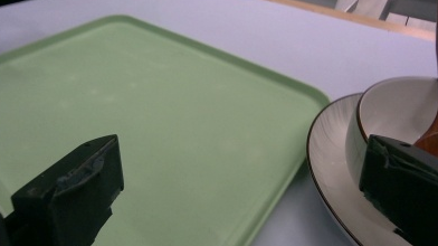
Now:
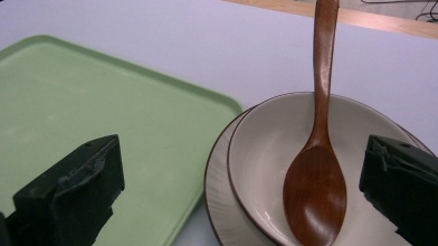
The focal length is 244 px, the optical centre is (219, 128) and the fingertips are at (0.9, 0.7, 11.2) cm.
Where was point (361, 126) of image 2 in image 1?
out of view
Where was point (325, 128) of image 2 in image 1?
out of view
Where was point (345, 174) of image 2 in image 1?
out of view
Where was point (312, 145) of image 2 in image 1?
[437, 131]
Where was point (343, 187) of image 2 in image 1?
out of view
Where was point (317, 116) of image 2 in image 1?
out of view
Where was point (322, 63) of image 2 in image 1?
out of view
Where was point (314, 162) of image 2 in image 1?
out of view
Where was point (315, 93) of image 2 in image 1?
out of view
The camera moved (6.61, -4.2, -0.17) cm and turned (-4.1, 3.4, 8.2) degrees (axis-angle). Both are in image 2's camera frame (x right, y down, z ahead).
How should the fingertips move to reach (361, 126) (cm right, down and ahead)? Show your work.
In image 1: out of view, so can't triangulate
Estimated depth ~ 17.2 cm
Right of the camera = (x - centre x) * depth / focal length = (361 - 219) * 17.2 / 244 = 10.0 cm
Down from the camera = (y - centre y) * depth / focal length = (126 - 128) * 17.2 / 244 = -0.1 cm
Offset = (right, down, depth) - fingertips = (10.0, -0.1, 17.2) - (0.9, 0.7, 11.2) = (9.1, -0.8, 6.0) cm
Would closing now pinch that exact spot? no
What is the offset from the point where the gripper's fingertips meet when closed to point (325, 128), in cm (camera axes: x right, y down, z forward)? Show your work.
In image 1: out of view, so can't triangulate
Estimated depth ~ 16.6 cm
Right of the camera = (x - centre x) * depth / focal length = (325 - 219) * 16.6 / 244 = 7.2 cm
Down from the camera = (y - centre y) * depth / focal length = (128 - 128) * 16.6 / 244 = 0.0 cm
Offset = (right, down, depth) - fingertips = (7.2, 0.0, 16.6) - (0.9, 0.7, 11.2) = (6.3, -0.7, 5.4) cm
Would closing now pinch that exact spot? no
